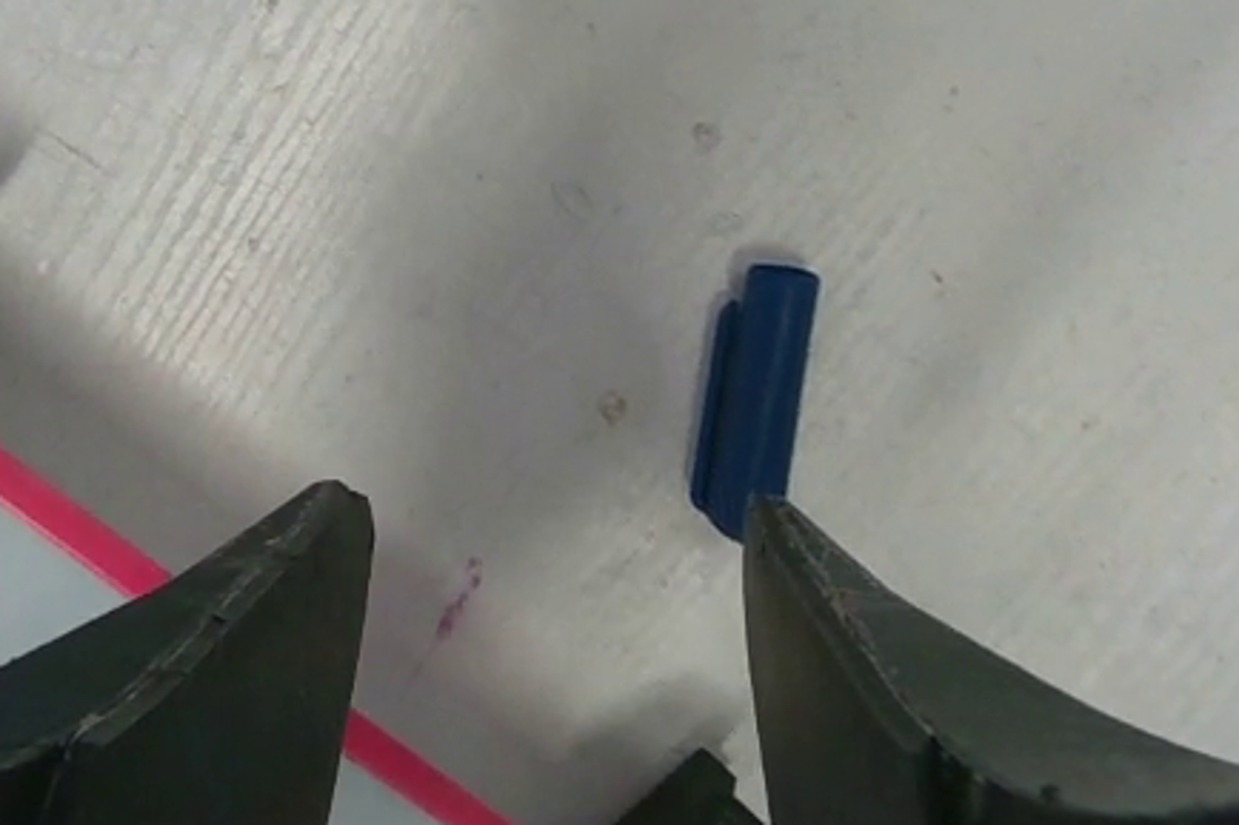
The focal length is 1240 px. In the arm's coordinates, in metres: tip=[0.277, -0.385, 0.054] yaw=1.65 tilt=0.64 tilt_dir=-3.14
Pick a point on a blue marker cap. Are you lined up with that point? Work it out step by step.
Blue marker cap: pixel (769, 321)
Spot straight below the gripper: (543, 425)
Offset right in the image: about 0.033 m
Offset up in the image: about 0.017 m
Image right, in the arm's axes = (cos(yaw), sin(yaw)) = (cos(1.65), sin(1.65)) = (-0.079, 0.997)
Image up, in the arm's axes = (-sin(yaw), cos(yaw)) = (-0.997, -0.079)
Move = offset right * image right + offset up * image up = 0.033 * (-0.079, 0.997) + 0.017 * (-0.997, -0.079) = (-0.020, 0.032) m
Target = tip + move = (0.277, -0.385) + (-0.020, 0.032) = (0.257, -0.353) m
Length of the move = sqrt((-0.020)^2 + 0.032^2) = 0.038 m
Lined up (within 0.02 m)? 0.038 >= 0.02, so no
